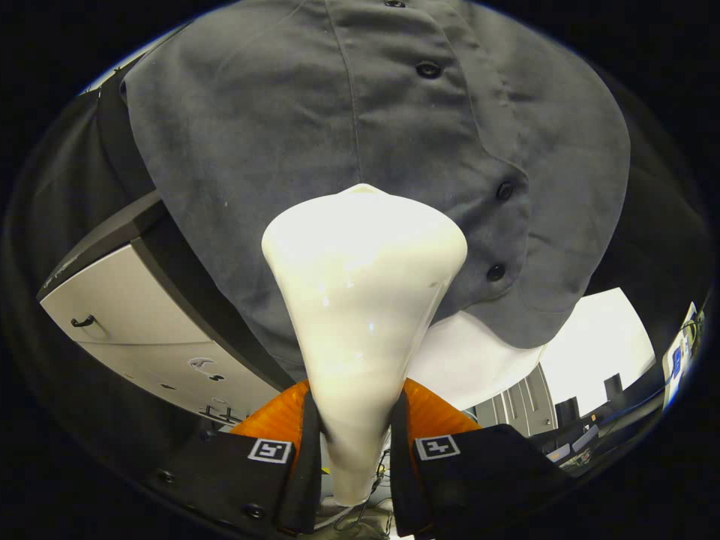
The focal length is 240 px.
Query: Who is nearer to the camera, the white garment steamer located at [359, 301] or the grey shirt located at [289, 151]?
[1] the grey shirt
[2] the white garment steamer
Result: 2
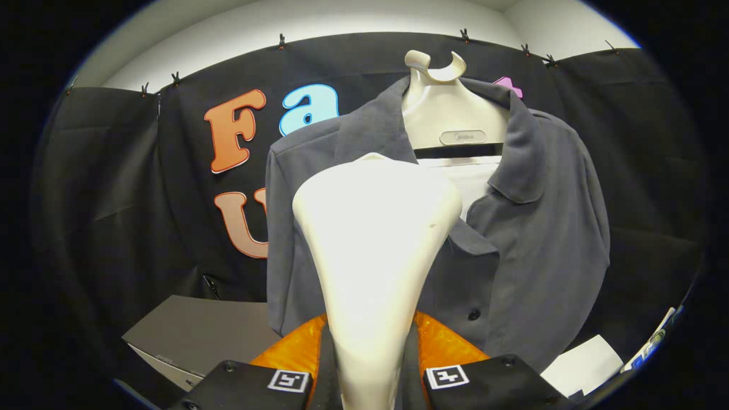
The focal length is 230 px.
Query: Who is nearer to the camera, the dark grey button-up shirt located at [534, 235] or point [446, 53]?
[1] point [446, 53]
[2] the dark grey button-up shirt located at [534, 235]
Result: 2
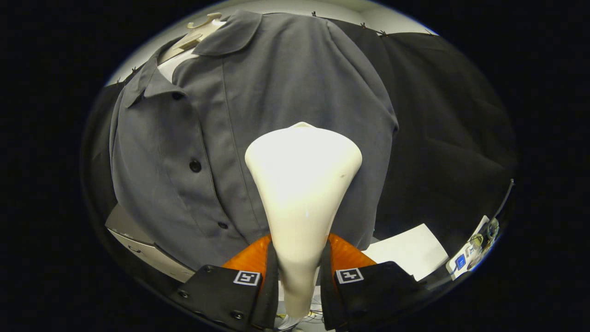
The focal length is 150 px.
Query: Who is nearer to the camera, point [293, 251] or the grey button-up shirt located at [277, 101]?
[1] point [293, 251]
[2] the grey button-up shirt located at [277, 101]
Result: 1
